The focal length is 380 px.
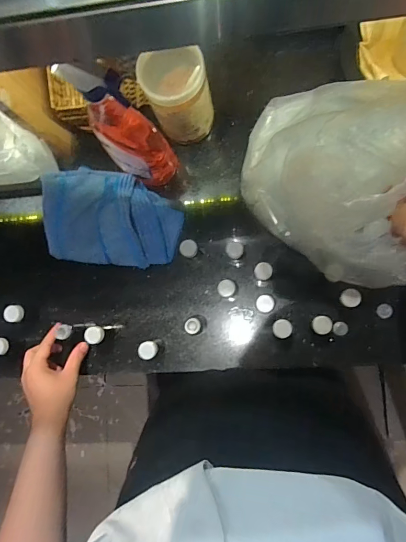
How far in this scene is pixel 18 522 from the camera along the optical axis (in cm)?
44.5

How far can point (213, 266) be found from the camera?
2.050ft

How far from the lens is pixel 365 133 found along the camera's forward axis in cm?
36.7

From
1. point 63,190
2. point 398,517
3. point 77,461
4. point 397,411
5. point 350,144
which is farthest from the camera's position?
point 77,461

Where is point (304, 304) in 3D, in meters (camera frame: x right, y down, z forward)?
(0.158, 0.052, 0.600)

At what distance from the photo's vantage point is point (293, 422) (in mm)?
596

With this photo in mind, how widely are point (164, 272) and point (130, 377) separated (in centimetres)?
99.5

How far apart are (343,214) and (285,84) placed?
1.179ft

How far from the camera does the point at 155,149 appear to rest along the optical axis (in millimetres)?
553

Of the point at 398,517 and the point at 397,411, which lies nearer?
the point at 398,517

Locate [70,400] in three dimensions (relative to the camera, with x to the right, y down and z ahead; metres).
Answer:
(-0.192, 0.187, 0.559)

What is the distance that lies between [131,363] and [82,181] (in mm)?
298

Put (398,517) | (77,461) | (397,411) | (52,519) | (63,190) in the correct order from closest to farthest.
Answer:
(398,517) → (52,519) → (397,411) → (63,190) → (77,461)

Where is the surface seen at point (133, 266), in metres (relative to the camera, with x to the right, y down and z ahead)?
(-0.113, -0.007, 0.630)

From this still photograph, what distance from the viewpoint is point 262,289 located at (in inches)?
24.04

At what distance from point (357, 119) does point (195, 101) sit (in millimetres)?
254

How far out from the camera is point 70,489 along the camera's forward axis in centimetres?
146.6

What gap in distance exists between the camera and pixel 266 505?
273 millimetres

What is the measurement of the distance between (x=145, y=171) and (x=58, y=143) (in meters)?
0.174

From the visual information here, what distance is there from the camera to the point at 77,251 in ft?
2.039

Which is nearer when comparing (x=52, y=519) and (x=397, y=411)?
(x=52, y=519)

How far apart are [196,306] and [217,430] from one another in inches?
7.95

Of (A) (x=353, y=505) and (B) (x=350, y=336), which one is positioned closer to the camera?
(A) (x=353, y=505)
